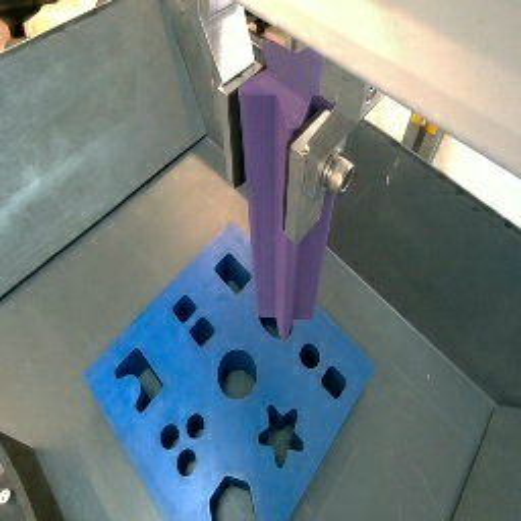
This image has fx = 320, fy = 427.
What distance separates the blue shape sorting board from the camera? 336 mm.
